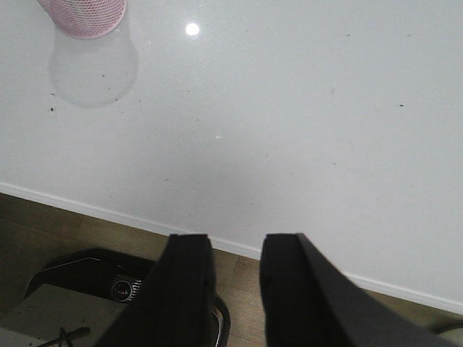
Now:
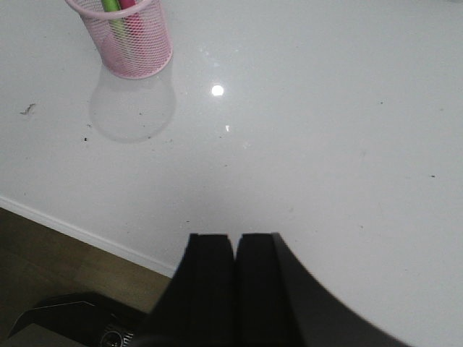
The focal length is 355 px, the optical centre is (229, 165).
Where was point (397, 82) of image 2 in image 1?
[364, 10]
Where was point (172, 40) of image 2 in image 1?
out of view
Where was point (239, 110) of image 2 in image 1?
[205, 60]
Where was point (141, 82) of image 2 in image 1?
[99, 40]
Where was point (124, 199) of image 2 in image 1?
[102, 165]
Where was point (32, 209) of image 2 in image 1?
[12, 185]
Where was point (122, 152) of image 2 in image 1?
[92, 118]
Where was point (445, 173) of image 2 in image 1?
[413, 100]
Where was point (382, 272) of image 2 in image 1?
[356, 203]
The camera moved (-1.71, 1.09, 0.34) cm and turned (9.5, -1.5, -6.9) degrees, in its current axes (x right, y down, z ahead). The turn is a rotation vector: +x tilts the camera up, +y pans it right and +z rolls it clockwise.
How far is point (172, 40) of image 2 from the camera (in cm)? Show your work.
Match in image 1: out of view, so can't triangulate
Estimated depth ≈ 42.1 cm
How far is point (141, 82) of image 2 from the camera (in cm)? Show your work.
Match in image 1: (99, 40)
Lens distortion: small
With the camera's turn undone = (99, 40) rotated by (-9.5, 1.5, 6.9) degrees = (127, 91)
Disparity in x = 127 - 141 = -14 px
Pixels from centre = 127 - 229 = -102 px
Depth = (focal length × move right - pixels from centre × move ahead) / disparity = (355 × (-1.71) - (-102) × 0.34) / (-14) = (-607.05 - (-34.68)) / (-14) = -572.37 / (-14) = 40.9 cm
